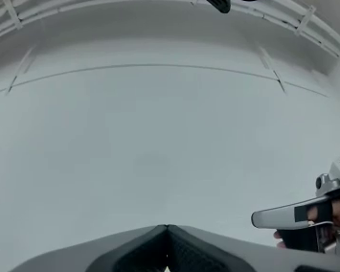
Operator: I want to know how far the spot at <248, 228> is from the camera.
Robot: approximately 59.1 cm
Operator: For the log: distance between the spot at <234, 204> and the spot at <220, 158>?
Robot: approximately 25.2 cm
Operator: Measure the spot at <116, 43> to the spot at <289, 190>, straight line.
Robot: approximately 176.5 cm
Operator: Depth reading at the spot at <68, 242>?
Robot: approximately 49.3 cm
